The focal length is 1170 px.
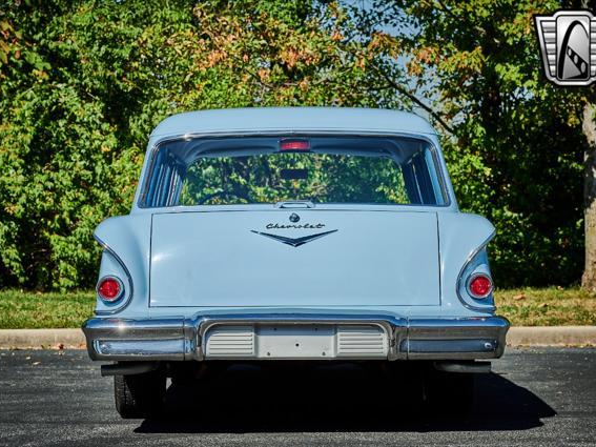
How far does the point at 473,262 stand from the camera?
621 cm

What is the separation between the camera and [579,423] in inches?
266

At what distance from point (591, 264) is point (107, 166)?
695 cm

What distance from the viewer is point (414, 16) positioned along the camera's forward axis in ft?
59.3

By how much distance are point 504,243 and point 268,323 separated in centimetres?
1293

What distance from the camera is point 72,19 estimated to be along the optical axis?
1805 cm

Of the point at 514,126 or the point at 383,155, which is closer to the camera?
the point at 383,155

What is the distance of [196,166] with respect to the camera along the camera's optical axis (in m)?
7.19

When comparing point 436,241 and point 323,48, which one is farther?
point 323,48

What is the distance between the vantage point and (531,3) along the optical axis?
1501 centimetres

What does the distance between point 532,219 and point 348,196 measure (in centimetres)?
1146

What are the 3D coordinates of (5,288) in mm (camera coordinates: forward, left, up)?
(17143, 4303, -960)

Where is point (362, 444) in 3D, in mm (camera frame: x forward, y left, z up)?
(6048, -333, -1146)

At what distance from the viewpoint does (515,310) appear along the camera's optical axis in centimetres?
1299

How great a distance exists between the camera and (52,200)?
1652cm

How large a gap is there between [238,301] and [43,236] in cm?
1134

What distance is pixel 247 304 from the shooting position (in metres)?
6.12

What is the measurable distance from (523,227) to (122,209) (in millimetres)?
6171

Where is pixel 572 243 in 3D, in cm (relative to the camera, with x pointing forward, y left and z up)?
(1776, -418, -30)

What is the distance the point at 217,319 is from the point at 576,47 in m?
11.0

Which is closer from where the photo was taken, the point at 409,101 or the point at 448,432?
the point at 448,432
